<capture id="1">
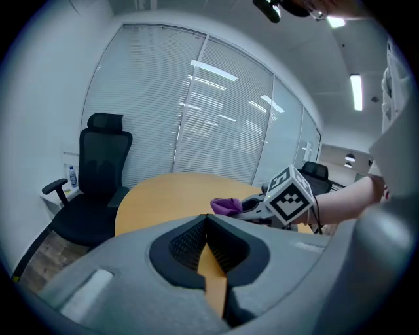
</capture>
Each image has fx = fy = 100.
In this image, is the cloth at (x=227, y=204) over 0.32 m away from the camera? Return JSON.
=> {"value": false}
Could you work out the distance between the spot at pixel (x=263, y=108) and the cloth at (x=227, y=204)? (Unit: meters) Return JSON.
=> {"value_m": 1.493}
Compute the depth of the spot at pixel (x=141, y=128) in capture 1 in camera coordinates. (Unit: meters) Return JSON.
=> {"value_m": 0.811}
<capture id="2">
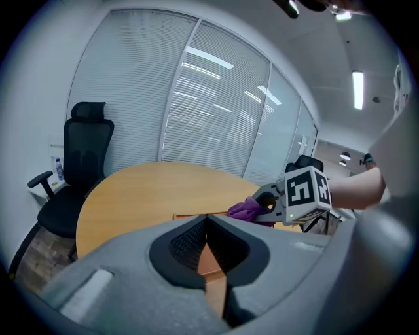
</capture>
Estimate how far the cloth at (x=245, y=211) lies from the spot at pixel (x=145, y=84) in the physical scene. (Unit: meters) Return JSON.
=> {"value_m": 1.150}
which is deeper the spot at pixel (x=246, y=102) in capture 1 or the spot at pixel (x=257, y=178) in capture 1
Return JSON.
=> {"value": "spot at pixel (x=257, y=178) in capture 1"}
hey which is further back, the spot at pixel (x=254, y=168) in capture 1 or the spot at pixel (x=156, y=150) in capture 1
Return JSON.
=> {"value": "spot at pixel (x=254, y=168) in capture 1"}
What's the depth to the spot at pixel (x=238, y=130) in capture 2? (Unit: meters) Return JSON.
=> {"value_m": 1.124}
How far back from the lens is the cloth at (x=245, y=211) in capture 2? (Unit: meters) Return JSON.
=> {"value_m": 0.222}
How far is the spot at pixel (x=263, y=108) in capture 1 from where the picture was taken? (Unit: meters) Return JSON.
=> {"value_m": 1.163}
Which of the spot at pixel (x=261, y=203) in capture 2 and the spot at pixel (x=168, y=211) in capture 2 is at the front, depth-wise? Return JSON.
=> {"value": "spot at pixel (x=261, y=203) in capture 2"}
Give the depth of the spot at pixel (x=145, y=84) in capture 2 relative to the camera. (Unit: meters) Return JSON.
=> {"value_m": 0.643}
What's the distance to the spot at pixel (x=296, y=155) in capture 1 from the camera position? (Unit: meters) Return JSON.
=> {"value_m": 1.705}
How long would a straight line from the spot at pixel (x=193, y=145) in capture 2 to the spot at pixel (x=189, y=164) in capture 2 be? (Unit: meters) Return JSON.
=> {"value_m": 0.219}
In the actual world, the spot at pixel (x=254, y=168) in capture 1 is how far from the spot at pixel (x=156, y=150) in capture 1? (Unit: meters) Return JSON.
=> {"value_m": 1.280}
